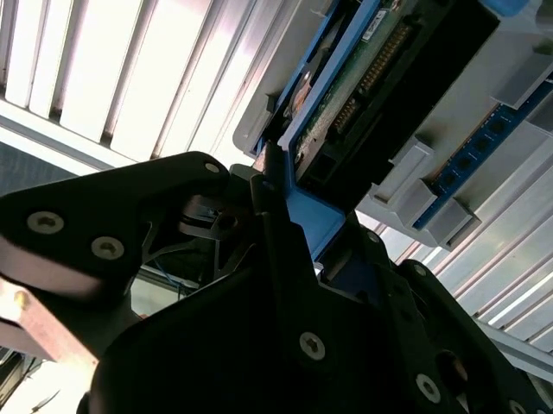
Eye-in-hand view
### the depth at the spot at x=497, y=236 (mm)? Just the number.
307

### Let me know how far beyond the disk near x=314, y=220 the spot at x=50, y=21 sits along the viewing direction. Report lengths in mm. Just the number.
110

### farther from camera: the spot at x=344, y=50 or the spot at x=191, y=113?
spot at x=191, y=113

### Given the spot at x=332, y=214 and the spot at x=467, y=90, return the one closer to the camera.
spot at x=332, y=214

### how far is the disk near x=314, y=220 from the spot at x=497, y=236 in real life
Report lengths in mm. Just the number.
270

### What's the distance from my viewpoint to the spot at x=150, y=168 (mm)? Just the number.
96

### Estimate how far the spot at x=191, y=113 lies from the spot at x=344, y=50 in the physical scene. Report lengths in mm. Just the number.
160

